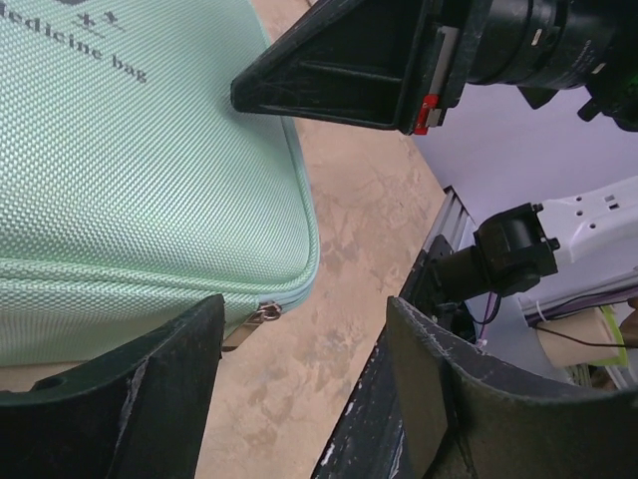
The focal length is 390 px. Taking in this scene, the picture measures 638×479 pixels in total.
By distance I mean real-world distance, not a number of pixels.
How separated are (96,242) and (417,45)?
155mm

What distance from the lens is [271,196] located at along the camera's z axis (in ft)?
0.665

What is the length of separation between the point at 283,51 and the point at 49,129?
0.099 meters

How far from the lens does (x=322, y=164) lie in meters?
0.440

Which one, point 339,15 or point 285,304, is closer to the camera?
point 339,15

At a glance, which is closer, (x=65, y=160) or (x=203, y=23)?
(x=65, y=160)

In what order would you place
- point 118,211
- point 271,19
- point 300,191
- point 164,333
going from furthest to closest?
point 271,19 → point 300,191 → point 118,211 → point 164,333

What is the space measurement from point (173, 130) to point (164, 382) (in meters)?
0.109

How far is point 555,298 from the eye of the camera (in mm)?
742

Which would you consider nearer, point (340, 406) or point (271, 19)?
point (340, 406)

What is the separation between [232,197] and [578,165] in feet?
2.238

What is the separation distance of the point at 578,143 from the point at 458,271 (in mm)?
363

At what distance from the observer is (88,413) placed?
62 millimetres

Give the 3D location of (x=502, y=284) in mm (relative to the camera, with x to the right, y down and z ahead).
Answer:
(203, 48, 442)

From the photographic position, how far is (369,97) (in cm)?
19.4

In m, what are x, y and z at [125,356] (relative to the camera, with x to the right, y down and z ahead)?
(-0.046, 0.026, 0.089)

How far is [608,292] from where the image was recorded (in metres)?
0.688

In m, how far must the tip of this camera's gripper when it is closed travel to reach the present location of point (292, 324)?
0.164

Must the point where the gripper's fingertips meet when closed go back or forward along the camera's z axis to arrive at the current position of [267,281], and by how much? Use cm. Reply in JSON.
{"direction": "forward", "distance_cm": 3.4}

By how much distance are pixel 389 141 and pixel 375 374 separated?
400 mm

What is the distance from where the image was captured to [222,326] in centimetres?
14.7

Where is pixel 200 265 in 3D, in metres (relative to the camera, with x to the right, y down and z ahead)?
(-0.050, 0.009, 0.156)

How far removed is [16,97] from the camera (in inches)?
4.63

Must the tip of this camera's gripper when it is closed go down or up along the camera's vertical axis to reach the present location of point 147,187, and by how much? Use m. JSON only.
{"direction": "up", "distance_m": 0.045}

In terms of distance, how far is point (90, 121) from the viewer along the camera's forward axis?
13.3 centimetres

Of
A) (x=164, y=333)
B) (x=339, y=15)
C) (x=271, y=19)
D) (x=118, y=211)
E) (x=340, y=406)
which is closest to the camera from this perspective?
(x=164, y=333)

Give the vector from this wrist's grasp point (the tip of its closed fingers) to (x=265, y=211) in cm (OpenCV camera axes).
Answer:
(-2.2, -4.0, 4.5)
